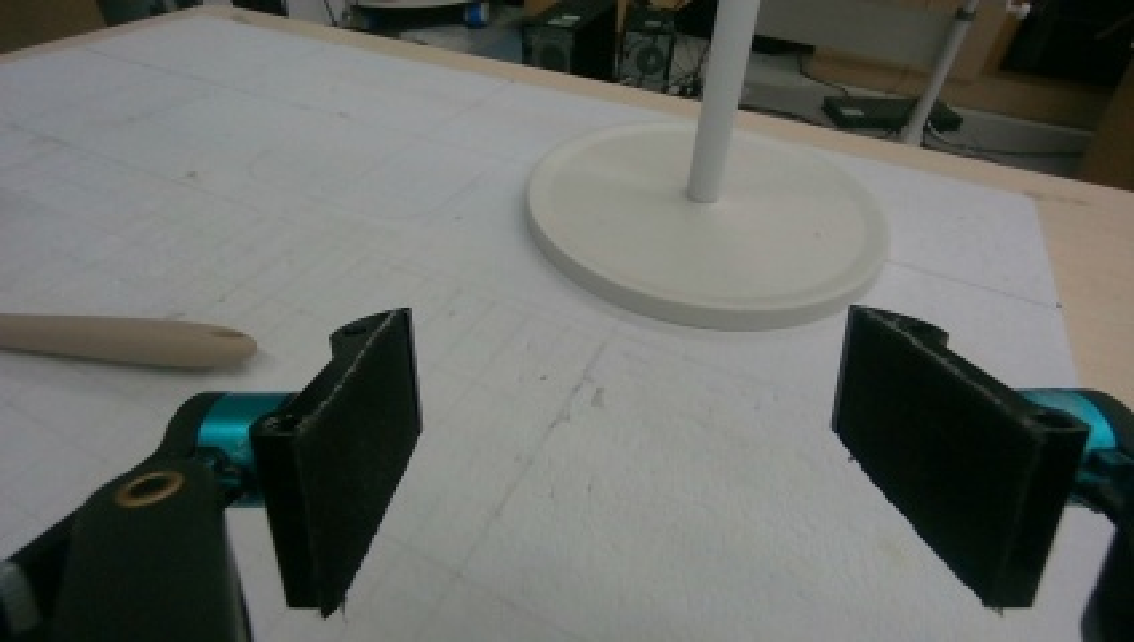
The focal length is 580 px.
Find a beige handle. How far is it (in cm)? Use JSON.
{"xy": [148, 341], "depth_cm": 23.7}
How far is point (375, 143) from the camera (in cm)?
40.8
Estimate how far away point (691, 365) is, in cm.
25.6
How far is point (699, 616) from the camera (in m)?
0.177
